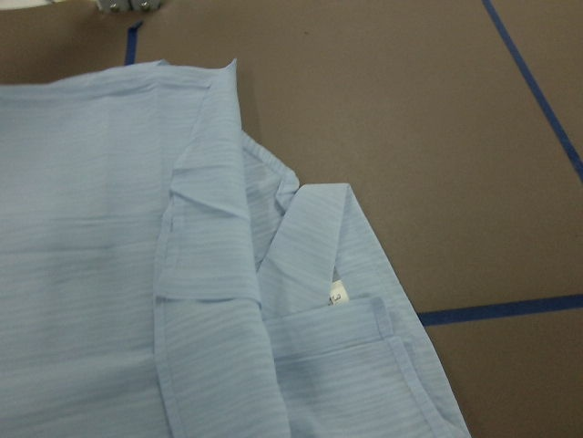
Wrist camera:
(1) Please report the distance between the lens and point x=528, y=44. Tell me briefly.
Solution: The range from the camera to point x=528, y=44 is 45.1 cm.
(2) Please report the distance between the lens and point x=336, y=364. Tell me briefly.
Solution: The range from the camera to point x=336, y=364 is 27.6 cm.
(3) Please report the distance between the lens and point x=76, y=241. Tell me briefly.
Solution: The range from the camera to point x=76, y=241 is 31.9 cm.
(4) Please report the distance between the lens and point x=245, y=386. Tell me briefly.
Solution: The range from the camera to point x=245, y=386 is 26.6 cm.
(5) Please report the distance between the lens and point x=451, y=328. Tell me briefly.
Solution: The range from the camera to point x=451, y=328 is 29.3 cm.
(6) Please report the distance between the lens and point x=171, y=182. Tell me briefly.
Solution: The range from the camera to point x=171, y=182 is 35.1 cm.
